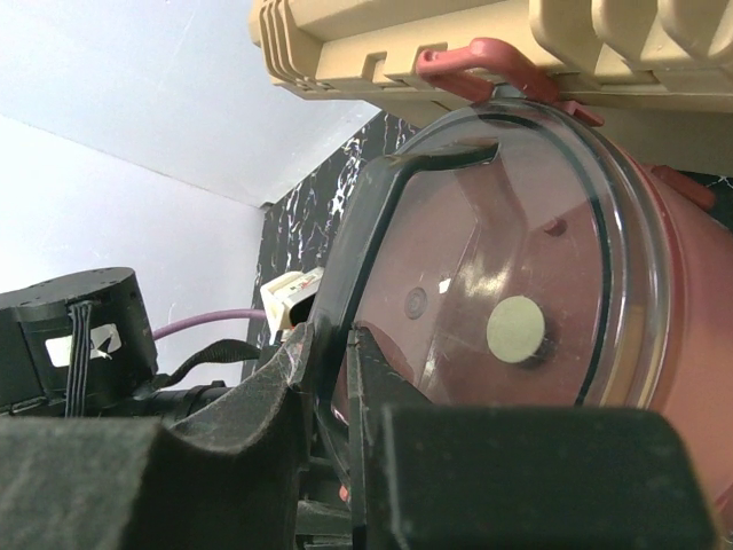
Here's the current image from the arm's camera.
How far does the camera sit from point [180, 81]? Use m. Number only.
0.633

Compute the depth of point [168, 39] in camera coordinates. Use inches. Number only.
22.5

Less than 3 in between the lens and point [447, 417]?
yes

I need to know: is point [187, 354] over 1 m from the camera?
no

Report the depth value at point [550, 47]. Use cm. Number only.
13.0

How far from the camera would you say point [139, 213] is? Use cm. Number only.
78.8

